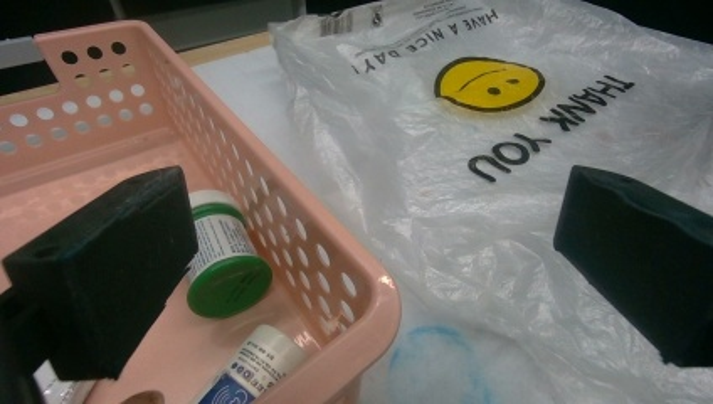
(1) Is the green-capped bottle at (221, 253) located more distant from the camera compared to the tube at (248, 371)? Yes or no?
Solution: Yes
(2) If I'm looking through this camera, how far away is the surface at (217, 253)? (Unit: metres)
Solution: 0.16 m
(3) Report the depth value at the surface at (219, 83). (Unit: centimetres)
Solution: 36 cm
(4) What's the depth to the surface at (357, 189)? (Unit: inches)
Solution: 10 in
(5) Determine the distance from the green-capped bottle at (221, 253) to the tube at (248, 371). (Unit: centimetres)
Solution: 5 cm
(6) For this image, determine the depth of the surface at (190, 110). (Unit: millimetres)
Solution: 216 mm
